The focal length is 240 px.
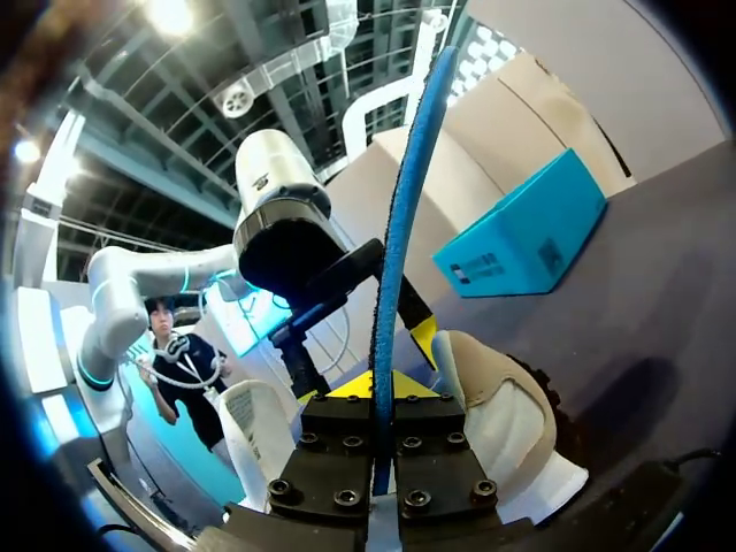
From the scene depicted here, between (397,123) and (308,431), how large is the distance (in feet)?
22.713

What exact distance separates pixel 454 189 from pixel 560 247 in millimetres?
1567

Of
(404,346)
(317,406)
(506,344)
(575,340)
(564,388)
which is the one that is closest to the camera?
(317,406)

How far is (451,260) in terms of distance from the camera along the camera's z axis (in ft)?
1.772

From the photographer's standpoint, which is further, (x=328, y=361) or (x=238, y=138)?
(x=238, y=138)

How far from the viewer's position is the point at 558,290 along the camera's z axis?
28.0 cm

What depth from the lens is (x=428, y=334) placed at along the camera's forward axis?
0.163 m

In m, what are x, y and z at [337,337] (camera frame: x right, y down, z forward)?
(-0.395, 0.463, 2.000)

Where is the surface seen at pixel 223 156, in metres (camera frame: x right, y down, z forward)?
(-3.481, -2.739, 3.884)

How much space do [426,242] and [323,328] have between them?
3.663 feet

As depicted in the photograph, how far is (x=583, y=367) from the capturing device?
0.143m

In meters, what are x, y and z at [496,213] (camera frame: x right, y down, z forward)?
(0.155, -0.097, 0.300)

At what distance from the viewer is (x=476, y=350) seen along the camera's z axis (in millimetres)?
106

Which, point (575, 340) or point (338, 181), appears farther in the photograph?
point (338, 181)

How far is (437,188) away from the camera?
5.397ft

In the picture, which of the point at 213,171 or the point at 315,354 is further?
the point at 213,171

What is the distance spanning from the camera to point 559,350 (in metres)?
0.189

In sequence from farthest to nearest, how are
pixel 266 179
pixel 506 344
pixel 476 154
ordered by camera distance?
pixel 476 154
pixel 506 344
pixel 266 179

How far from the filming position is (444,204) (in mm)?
1623

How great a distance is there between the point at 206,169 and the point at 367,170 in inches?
173.37

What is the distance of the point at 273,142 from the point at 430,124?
0.284 meters

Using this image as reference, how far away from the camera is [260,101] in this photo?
10.869ft

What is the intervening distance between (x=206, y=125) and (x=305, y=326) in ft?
17.154
